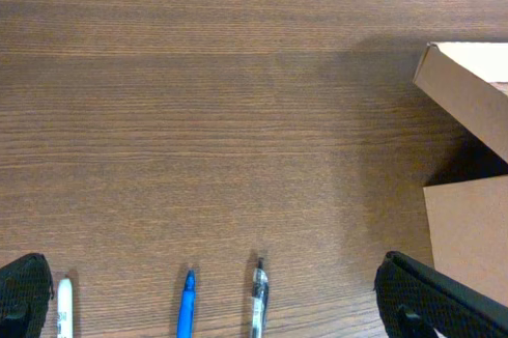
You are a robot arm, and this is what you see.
| offset from gripper axis to the pen near [185, 321] (cm; use signs: + is right and up) | -2.8, -17.5 |
| the pen near [185, 321] forward offset from the fingertips along the approach axis (cm) | 11.5 |
